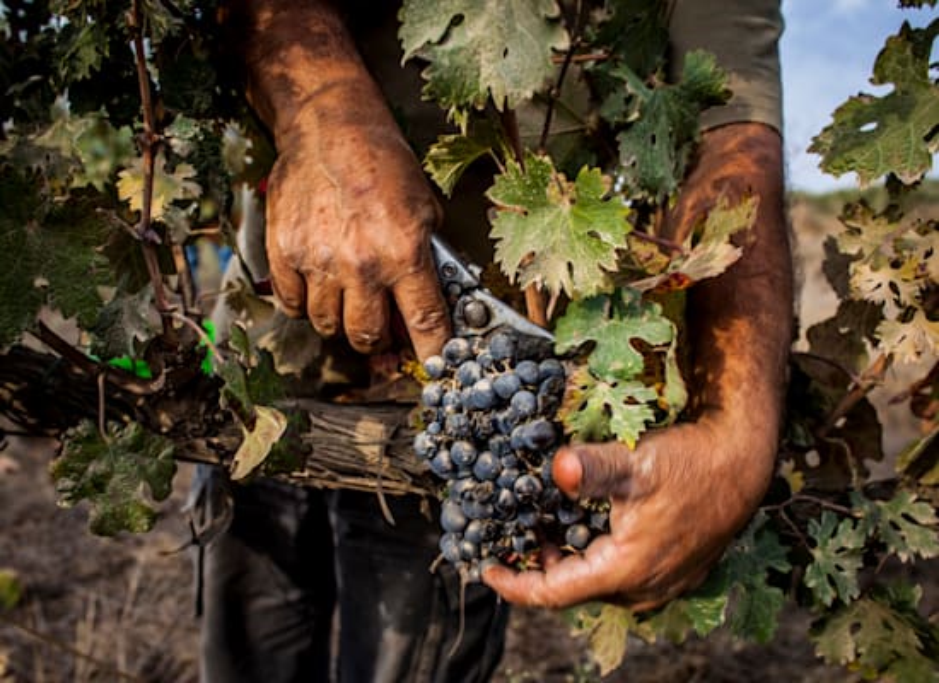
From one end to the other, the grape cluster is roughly 13.1 cm.
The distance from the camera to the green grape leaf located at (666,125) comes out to 87.1 cm.
